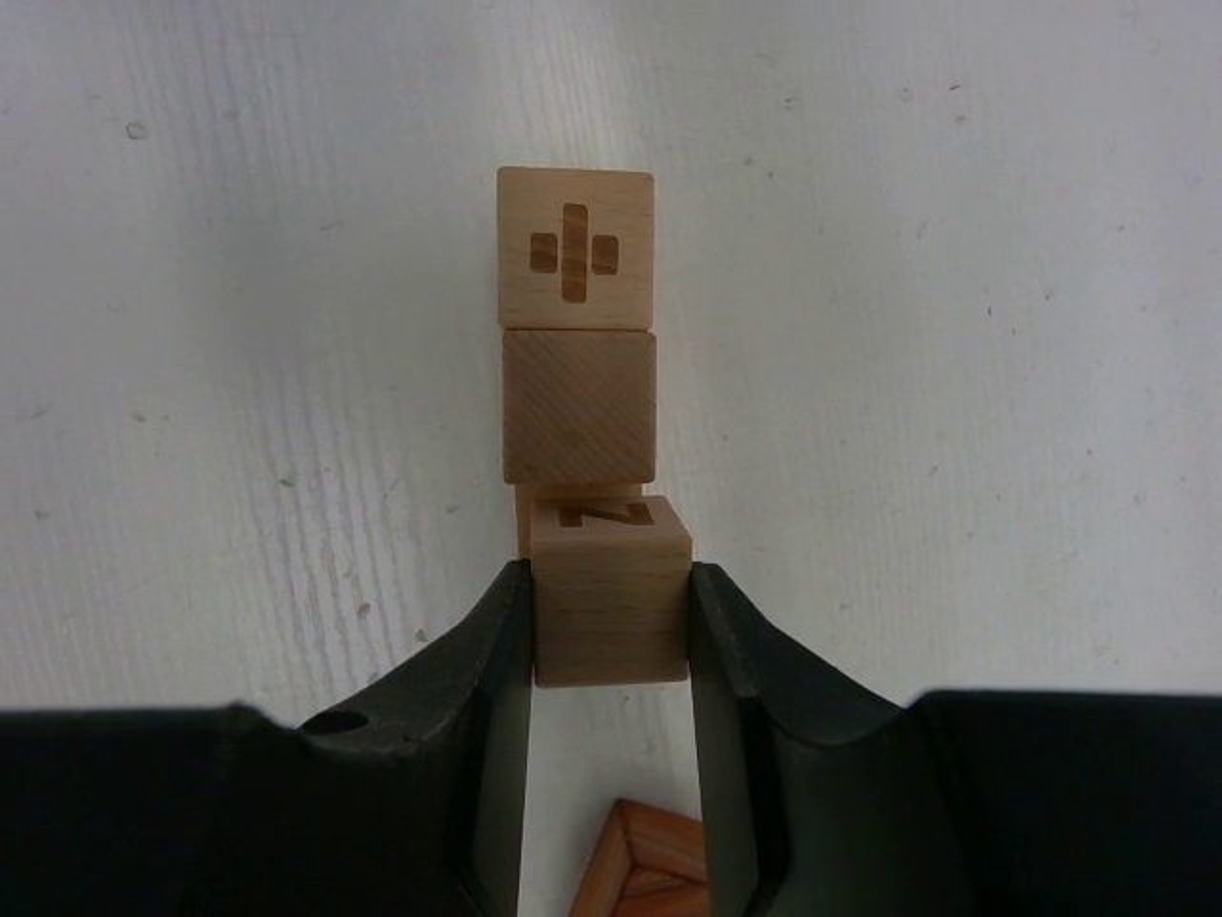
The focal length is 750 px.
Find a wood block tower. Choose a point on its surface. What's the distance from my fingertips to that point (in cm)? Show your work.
Where the fingertips would meet: pixel (619, 561), depth ≈ 14.9 cm
Wood block tower: pixel (608, 549), depth ≈ 13.2 cm
Ahead = object depth − fingertip depth = 13.2 − 14.9 = -1.7 cm
Right of the fingertips ≈ -0.2 cm
Down from the fingertips ≈ -0.4 cm
Straight-line distance = √(ahead² + right² + down²) = √((-1.7)² + (-0.2)² + (-0.4)²) = 1.8 cm
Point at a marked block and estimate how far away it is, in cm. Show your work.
Pixel: (575, 228)
Opposite edges: (576, 170), (576, 329)
Size in the image = 329 − 170 = 159 px
Real size ≈ 3.0 cm
Distance from the camera = focal length × real size ÷ size in the image = 750 × 3.0 ÷ 159 = 14.2 cm
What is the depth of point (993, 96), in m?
0.19
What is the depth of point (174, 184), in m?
0.17
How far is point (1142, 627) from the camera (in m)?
0.21
